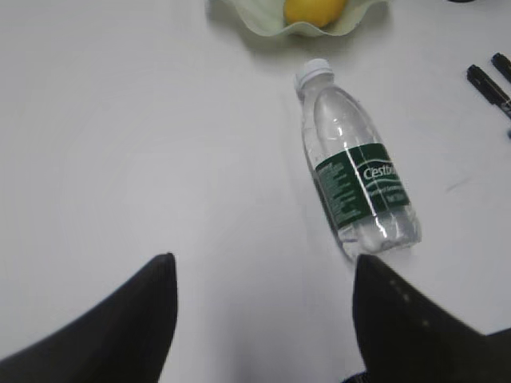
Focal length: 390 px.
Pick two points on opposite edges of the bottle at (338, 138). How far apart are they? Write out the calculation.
Actual size: about 17.1 cm
Opposite edges: (307, 63), (385, 250)
Size in the image = sqrt((385 - 307)^2 + (250 - 63)^2) = 203 px
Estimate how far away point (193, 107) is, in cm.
36.8
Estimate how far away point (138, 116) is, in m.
0.362
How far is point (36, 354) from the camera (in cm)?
6.9
